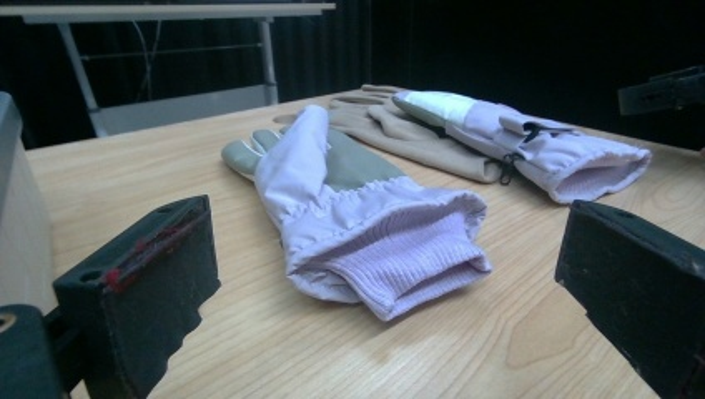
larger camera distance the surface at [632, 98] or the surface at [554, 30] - The surface at [554, 30]
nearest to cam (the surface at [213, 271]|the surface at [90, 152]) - The surface at [213, 271]
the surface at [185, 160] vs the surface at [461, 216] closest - The surface at [461, 216]
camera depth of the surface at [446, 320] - 0.174 meters
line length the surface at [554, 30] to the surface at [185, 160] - 0.633 meters
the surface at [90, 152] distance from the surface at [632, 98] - 0.533 meters
